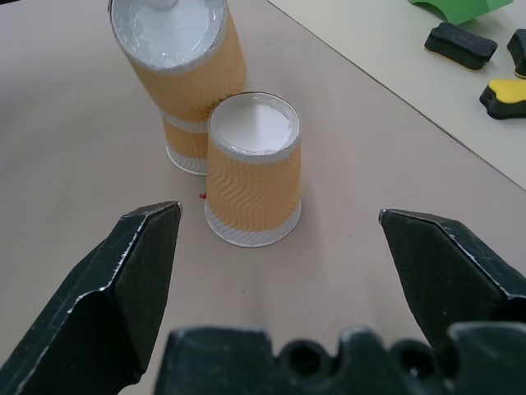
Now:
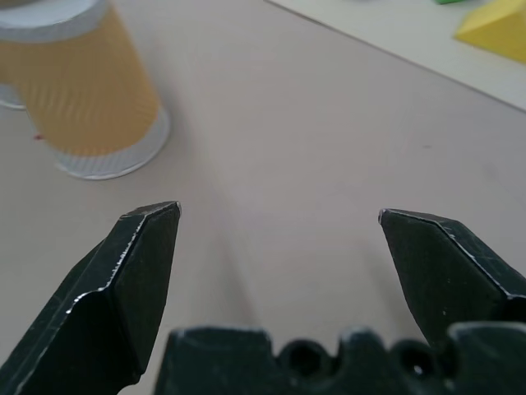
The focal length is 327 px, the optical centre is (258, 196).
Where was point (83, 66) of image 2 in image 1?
[265, 178]
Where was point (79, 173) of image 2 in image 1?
[223, 236]
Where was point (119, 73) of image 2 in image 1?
[285, 182]
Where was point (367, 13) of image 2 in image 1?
[507, 140]
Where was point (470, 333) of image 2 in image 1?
on the gripper
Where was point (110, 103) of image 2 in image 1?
[270, 201]
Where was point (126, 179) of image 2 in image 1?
[257, 252]
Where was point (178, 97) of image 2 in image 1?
[312, 186]
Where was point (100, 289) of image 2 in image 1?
on the gripper
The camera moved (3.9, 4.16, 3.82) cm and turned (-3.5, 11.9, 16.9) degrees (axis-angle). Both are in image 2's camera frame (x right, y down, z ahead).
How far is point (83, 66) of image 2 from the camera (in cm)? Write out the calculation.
In image 1: (265, 178)
Lens distortion: small
With the camera's turn undone = (265, 178) rotated by (3.5, -11.9, -16.9) degrees = (188, 166)
Parallax in x = 188 − 83 = 105 px
Pixels from centre = 188 − 258 = -70 px
Depth = (focal length × move right − pixels from centre × move ahead) ÷ parallax = (327 × 3.9 − (-70) × 3.82) ÷ 105 = (1275.3 − (-267.4)) ÷ 105 = 1542.7 ÷ 105 = 14.7 cm
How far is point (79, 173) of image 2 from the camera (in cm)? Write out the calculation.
In image 1: (223, 236)
Lens distortion: small
With the camera's turn undone = (223, 236) rotated by (3.5, -11.9, -16.9) degrees = (164, 236)
Parallax in x = 164 − 79 = 85 px
Pixels from centre = 164 − 258 = -94 px
Depth = (focal length × move right − pixels from centre × move ahead) ÷ parallax = (327 × 3.9 − (-94) × 3.82) ÷ 85 = (1275.3 − (-359.08)) ÷ 85 = 1634.38 ÷ 85 = 19.2 cm
